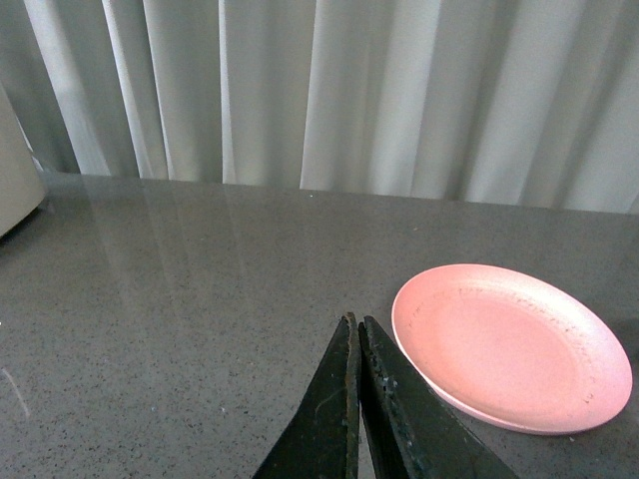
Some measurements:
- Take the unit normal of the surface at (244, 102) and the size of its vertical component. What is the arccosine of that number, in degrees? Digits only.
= 81
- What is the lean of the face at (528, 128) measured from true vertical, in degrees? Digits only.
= 4
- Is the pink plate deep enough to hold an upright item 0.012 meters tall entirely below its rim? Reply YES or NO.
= YES.
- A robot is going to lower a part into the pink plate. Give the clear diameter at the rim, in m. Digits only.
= 0.207
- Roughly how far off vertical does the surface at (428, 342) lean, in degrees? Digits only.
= 86
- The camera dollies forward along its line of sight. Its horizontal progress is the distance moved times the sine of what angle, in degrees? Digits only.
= 60
